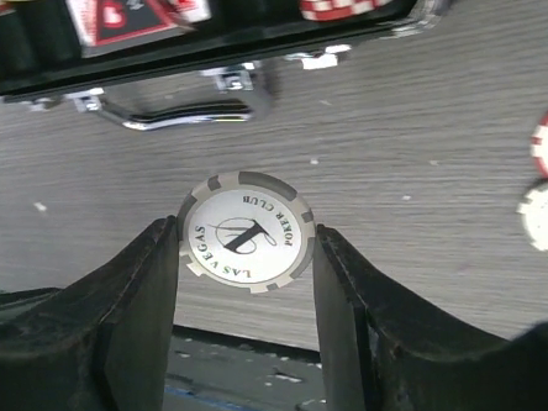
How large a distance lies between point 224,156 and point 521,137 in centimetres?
15.6

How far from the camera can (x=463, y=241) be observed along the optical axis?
25.4cm

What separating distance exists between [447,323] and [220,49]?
0.585 feet

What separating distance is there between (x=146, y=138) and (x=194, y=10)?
115 millimetres

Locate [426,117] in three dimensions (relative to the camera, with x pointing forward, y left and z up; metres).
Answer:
(0.234, -0.067, 0.039)

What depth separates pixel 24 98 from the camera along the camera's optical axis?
318 millimetres

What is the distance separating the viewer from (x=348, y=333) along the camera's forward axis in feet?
0.278

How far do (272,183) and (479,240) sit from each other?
14.3 centimetres

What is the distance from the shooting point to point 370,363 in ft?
0.227

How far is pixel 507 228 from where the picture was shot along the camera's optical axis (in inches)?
9.42

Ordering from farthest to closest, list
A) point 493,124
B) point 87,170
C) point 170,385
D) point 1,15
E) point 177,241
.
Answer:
point 170,385 → point 87,170 → point 1,15 → point 493,124 → point 177,241

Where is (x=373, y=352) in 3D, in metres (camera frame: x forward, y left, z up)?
(0.068, -0.012, -0.018)

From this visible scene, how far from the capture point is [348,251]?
0.392ft

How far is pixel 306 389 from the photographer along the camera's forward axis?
0.365 metres

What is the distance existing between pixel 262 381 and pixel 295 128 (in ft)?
0.660

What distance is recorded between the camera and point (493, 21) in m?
0.202

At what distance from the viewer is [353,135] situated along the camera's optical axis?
0.840 ft

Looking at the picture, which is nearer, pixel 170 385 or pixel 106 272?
pixel 106 272

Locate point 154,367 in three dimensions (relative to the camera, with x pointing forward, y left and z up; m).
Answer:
(0.104, 0.023, -0.031)

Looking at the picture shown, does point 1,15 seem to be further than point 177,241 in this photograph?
Yes

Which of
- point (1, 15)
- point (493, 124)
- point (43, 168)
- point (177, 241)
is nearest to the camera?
point (177, 241)

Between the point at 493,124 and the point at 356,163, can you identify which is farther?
the point at 356,163

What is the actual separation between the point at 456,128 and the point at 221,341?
240 mm
